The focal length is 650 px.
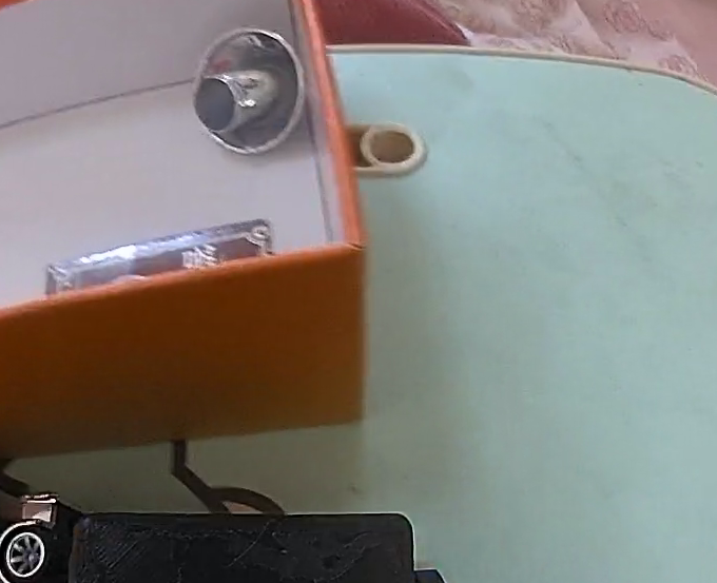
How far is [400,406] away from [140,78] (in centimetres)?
13.4

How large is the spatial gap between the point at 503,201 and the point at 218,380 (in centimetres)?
10.6

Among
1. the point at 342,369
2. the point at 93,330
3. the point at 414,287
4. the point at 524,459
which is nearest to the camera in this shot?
the point at 93,330

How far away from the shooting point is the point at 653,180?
19.5cm

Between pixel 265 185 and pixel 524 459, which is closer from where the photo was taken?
pixel 524 459

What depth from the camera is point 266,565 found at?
0.313ft

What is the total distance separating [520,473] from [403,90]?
0.421 ft

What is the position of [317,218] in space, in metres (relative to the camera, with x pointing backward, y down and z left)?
(-0.177, -0.020, 0.011)

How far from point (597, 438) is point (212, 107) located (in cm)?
13.6

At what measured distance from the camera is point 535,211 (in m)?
0.185

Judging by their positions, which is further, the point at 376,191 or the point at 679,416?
the point at 376,191

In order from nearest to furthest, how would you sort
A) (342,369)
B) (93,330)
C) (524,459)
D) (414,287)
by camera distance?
1. (93,330)
2. (342,369)
3. (524,459)
4. (414,287)

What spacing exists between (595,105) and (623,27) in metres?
0.407

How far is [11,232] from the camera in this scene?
6.80 inches

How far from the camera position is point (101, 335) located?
0.310ft

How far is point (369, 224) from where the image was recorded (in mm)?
180

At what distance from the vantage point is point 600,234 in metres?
0.181

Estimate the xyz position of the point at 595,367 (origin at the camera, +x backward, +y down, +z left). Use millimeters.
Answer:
(-159, 17, -61)

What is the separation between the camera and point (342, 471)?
0.466 feet

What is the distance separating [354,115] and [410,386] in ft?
0.306

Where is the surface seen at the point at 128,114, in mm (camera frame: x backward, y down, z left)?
(-196, -59, 71)

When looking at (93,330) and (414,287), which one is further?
(414,287)

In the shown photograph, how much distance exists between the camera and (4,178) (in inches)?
7.22
